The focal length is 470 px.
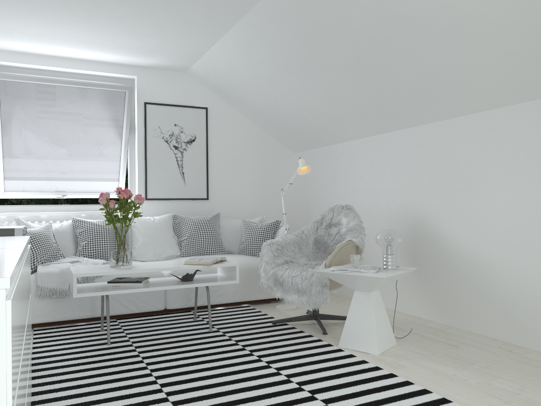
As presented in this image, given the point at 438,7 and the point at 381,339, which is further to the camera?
the point at 381,339

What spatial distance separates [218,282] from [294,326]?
2.29ft

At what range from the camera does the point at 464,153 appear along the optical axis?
3.54 metres

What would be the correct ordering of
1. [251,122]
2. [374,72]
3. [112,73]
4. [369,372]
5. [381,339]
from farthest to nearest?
[251,122], [112,73], [374,72], [381,339], [369,372]

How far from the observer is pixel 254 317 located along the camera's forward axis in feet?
13.2

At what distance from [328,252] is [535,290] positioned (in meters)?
1.56

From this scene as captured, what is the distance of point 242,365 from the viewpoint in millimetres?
2820

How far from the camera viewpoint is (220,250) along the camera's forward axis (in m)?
4.86

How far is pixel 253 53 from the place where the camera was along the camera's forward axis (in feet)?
13.9

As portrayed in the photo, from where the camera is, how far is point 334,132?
4875mm

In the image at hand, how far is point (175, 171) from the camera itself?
5261 mm

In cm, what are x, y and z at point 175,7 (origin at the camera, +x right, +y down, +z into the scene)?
(-73, -150, 359)

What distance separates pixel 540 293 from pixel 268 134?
3579 millimetres

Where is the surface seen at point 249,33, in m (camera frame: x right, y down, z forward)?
(-0.18, -1.43, 3.97)

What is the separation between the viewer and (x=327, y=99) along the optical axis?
4317mm

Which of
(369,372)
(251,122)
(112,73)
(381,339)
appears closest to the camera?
(369,372)

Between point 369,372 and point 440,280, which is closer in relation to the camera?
point 369,372

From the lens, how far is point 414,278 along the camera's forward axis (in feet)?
13.2

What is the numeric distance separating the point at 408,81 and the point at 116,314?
3.00 metres

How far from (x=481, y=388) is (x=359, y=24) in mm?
2362

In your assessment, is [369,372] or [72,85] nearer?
[369,372]

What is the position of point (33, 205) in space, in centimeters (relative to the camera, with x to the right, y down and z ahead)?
(-243, 3, 479)

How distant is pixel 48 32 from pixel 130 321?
259cm
